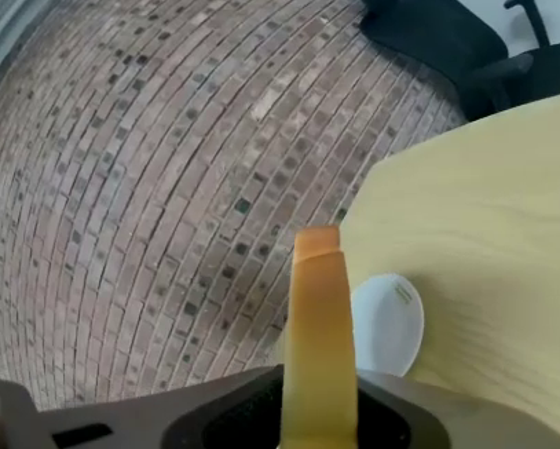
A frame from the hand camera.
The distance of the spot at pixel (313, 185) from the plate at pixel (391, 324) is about 560 millimetres.
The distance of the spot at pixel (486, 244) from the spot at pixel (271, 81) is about 766 millimetres.
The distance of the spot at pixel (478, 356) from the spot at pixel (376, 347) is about 115 millimetres.
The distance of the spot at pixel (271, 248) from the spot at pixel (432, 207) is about 509 millimetres.
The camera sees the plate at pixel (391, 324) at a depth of 195 millimetres.
